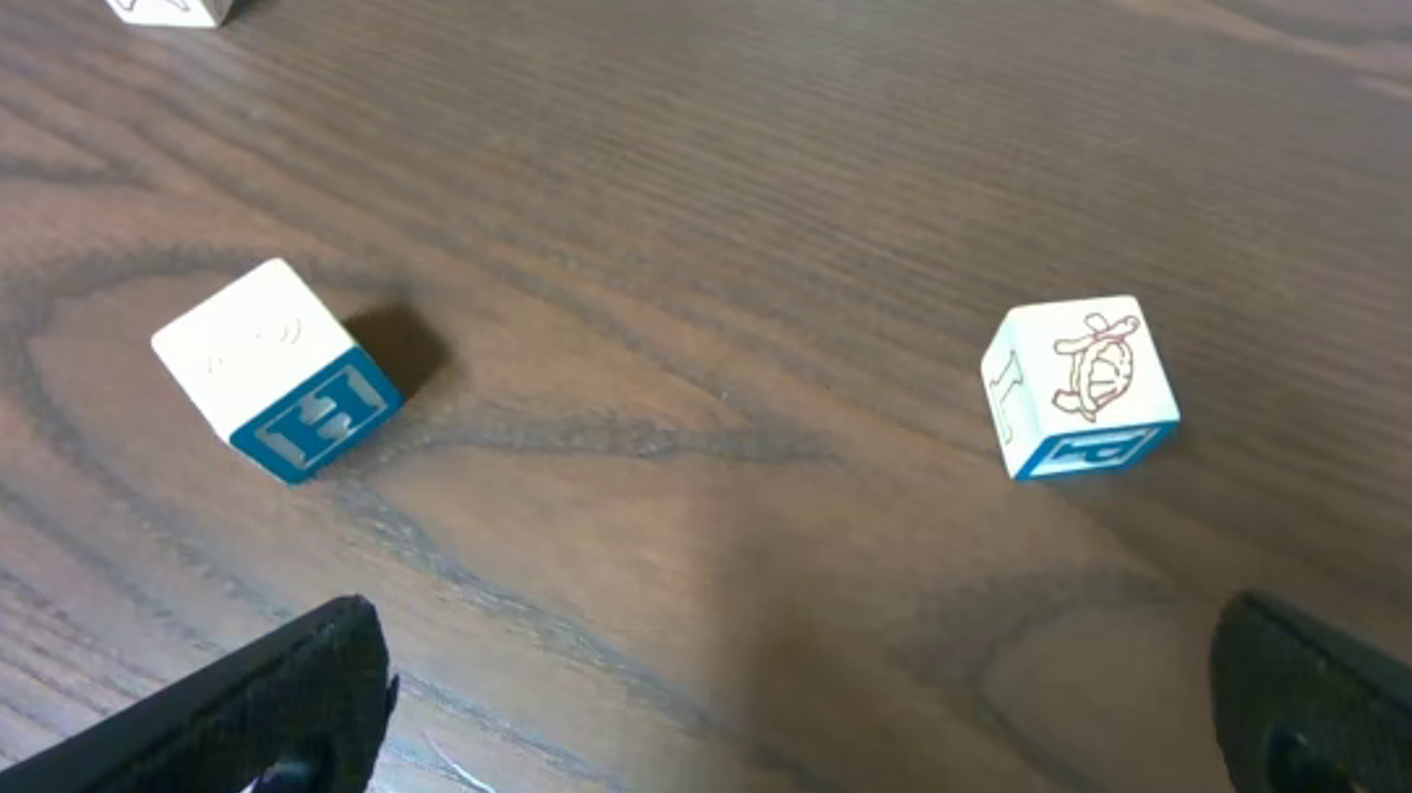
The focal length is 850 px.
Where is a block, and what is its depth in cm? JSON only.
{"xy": [280, 379], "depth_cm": 16.7}
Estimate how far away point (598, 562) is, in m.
0.183
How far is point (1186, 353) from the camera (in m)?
0.212
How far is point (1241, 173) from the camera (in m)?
0.240
